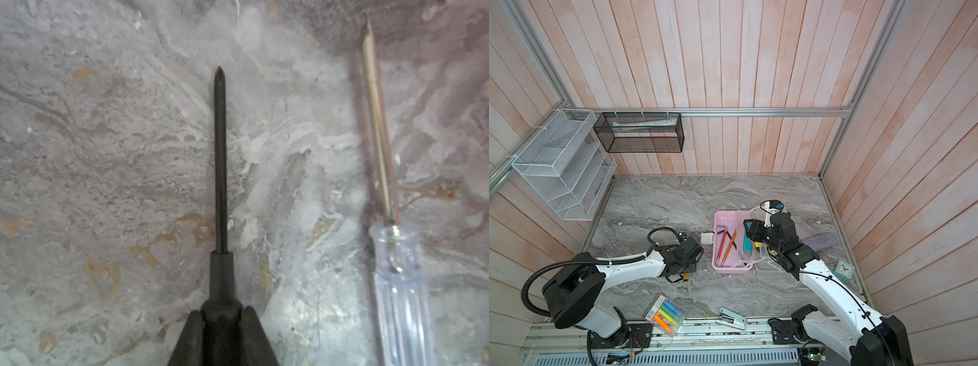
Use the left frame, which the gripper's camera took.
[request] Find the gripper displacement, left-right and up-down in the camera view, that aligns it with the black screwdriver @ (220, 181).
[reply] Shift it 0.1 cm to the right and 4.2 cm up.
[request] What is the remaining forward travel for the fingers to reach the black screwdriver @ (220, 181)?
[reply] Approx. 2.7 cm.
